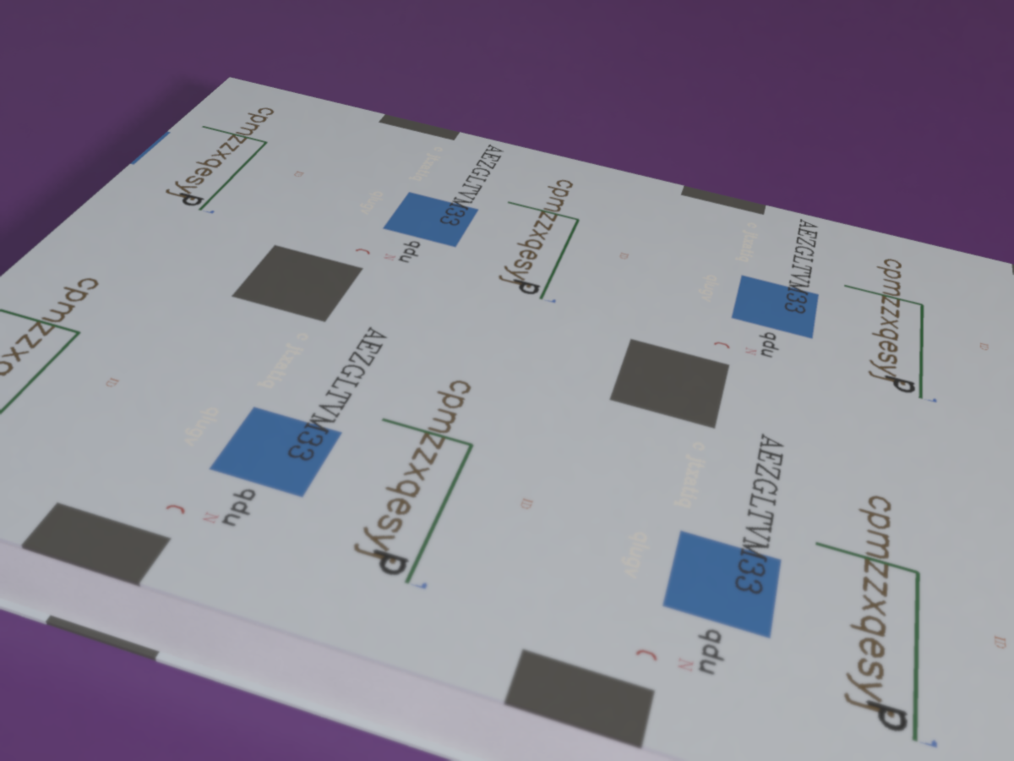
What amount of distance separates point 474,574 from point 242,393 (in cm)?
6.4

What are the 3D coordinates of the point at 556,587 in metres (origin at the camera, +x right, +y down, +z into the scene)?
(0.009, 0.036, 0.191)

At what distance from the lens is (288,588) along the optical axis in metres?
0.185

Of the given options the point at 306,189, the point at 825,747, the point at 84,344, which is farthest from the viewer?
the point at 306,189

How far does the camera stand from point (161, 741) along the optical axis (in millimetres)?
187

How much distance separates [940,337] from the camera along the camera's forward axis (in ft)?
0.840

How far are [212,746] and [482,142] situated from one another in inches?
7.08

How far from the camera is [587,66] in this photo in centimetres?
39.8

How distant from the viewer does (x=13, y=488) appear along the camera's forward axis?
0.643 feet

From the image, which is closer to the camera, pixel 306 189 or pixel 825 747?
pixel 825 747

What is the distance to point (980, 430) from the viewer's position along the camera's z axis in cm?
23.3

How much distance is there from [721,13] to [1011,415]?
0.864ft

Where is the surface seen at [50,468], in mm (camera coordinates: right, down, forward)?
(-84, 16, 200)

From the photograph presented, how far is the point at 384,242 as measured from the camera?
0.263 metres

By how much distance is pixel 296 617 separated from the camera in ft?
0.594

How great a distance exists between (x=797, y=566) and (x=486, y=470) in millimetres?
61

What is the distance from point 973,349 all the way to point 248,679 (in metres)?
0.178

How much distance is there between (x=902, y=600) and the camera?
0.196 m

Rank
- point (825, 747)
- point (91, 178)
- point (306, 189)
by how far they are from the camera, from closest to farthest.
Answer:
point (825, 747), point (306, 189), point (91, 178)

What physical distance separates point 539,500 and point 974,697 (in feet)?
0.269

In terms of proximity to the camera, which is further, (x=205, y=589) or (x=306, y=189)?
(x=306, y=189)

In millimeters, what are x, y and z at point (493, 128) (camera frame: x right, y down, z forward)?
(-4, -83, 357)
